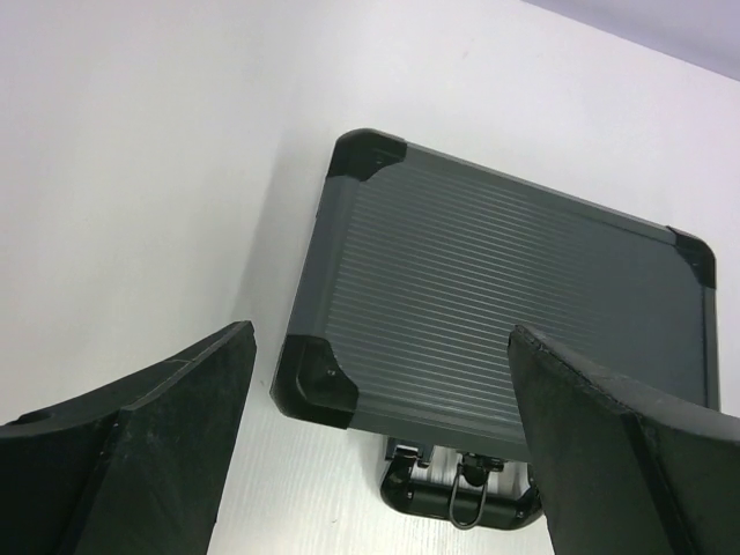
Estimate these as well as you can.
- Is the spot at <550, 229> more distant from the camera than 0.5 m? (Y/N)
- N.
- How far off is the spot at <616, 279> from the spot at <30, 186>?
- 0.466 m.
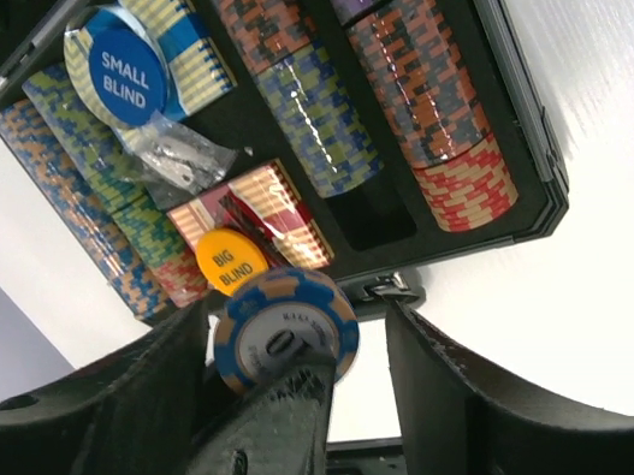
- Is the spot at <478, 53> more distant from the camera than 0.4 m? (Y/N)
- N.
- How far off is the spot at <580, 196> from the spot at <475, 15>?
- 0.121 m.
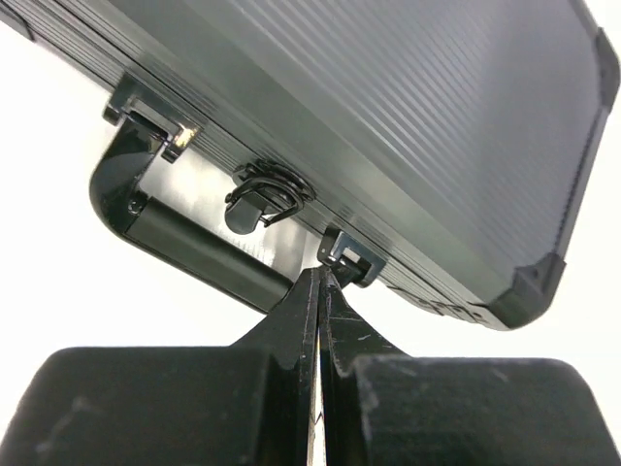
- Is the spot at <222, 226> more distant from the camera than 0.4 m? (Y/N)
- N.
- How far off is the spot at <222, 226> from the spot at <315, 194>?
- 0.069 m.
